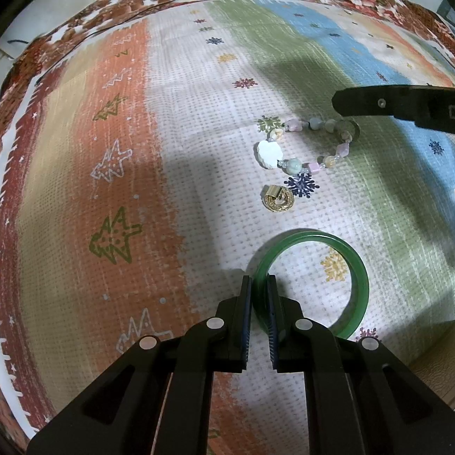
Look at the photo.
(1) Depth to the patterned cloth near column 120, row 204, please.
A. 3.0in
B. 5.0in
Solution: B. 5.0in
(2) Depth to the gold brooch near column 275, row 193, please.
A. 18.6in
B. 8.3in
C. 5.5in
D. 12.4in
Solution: C. 5.5in
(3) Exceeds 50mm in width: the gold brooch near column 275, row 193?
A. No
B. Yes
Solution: A. No
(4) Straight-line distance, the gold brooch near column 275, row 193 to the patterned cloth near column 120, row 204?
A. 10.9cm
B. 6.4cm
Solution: A. 10.9cm
